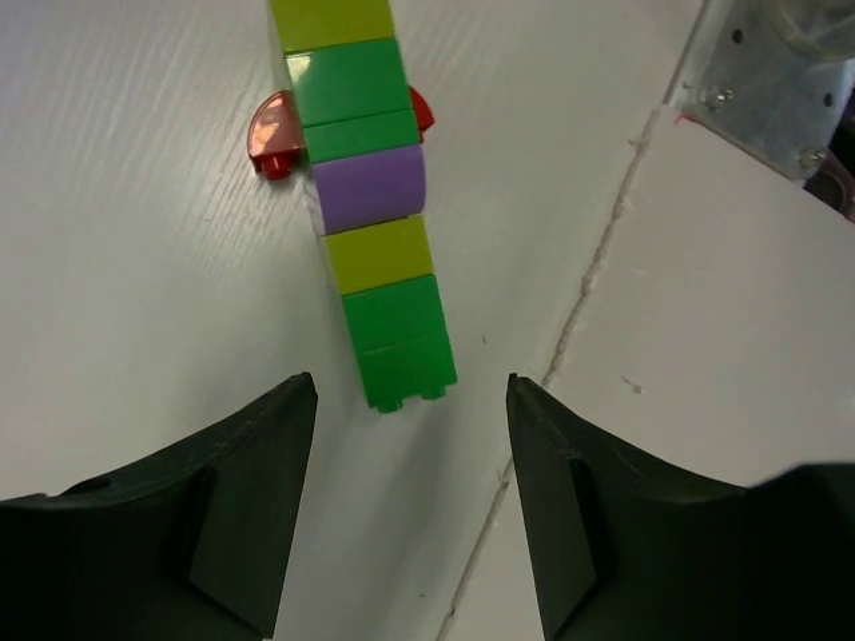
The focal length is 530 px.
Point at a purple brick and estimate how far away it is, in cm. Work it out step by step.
Pixel: (366, 190)
Edges: (319, 200), (423, 175)
Size in pixels = sqrt((423 - 319)**2 + (200 - 175)**2) = 107 px
Real size ~ 3.1 cm
Distance = focal length * real size / size in pixels = 530 * 3.1 / 107 = 15.4 cm
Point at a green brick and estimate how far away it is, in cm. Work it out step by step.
Pixel: (349, 80)
Edges: (295, 92), (403, 71)
Size in pixels = sqrt((403 - 295)**2 + (92 - 71)**2) = 110 px
Real size ~ 3.0 cm
Distance = focal length * real size / size in pixels = 530 * 3.0 / 110 = 14.5 cm
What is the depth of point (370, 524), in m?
0.22
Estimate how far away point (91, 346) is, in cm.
18.7
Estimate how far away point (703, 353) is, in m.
0.25
